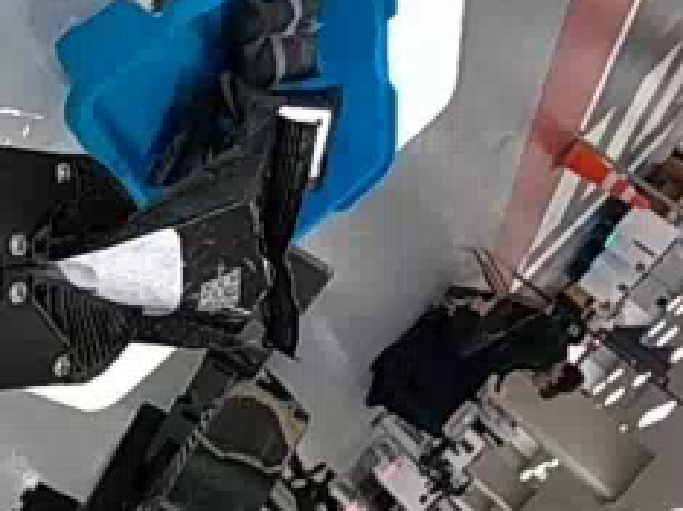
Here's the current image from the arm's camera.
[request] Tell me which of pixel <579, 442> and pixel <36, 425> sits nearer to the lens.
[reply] Pixel <36, 425>.
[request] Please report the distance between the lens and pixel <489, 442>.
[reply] Approx. 27.4 ft.
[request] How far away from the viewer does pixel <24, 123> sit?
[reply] Approx. 1.3 ft.
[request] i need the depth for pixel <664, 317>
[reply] Approx. 29.9 ft.
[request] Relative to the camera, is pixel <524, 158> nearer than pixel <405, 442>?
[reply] Yes.
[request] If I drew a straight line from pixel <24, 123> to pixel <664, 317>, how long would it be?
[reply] Approx. 33.0 ft.
